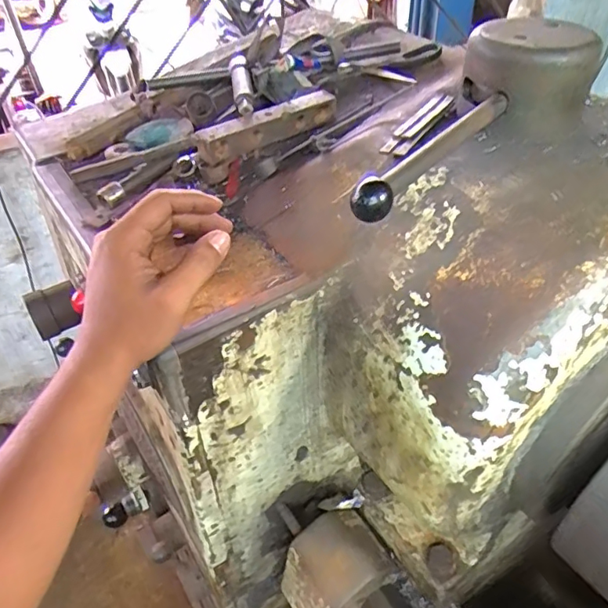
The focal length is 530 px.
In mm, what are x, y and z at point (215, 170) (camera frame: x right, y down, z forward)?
(-87, -132, 523)

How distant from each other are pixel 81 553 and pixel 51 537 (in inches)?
53.36

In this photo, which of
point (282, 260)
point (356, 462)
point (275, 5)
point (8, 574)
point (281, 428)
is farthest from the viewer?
point (275, 5)

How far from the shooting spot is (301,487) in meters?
0.606

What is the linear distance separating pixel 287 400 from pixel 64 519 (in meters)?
0.206

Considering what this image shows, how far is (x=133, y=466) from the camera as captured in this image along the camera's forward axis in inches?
21.98

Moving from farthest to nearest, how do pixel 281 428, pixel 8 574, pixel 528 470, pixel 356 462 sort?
pixel 356 462 → pixel 281 428 → pixel 528 470 → pixel 8 574

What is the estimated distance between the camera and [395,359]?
39.1 centimetres

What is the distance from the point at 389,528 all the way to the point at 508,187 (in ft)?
1.272

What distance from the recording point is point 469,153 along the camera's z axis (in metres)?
0.443

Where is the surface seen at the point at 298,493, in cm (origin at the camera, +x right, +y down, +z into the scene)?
(-0.7, 21.7, 60.7)

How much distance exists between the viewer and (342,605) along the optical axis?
1.693 ft

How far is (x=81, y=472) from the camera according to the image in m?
0.359

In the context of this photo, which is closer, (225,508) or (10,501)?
(10,501)

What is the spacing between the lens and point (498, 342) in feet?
1.118

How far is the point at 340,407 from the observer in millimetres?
500

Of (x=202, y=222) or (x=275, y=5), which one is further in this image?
(x=275, y=5)

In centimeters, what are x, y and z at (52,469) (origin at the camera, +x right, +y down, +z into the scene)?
(-16.7, 11.0, 35.2)

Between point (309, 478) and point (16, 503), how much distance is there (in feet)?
1.068

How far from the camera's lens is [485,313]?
353 millimetres

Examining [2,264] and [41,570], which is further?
[2,264]

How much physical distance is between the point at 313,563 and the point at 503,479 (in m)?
0.237

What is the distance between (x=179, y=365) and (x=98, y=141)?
33.5 centimetres
